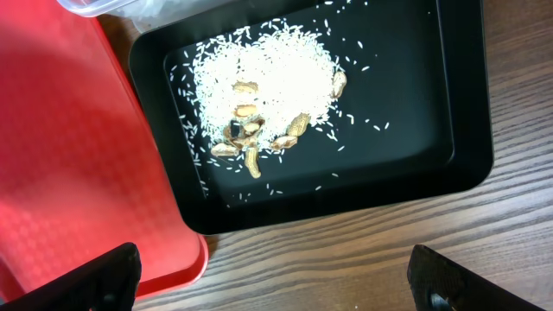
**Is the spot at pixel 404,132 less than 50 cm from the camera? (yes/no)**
yes

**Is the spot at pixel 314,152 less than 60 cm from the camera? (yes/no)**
yes

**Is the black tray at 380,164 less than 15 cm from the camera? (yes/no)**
no

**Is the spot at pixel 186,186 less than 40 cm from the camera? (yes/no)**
yes

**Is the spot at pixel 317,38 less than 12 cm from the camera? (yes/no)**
no

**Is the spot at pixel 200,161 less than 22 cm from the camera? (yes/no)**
no

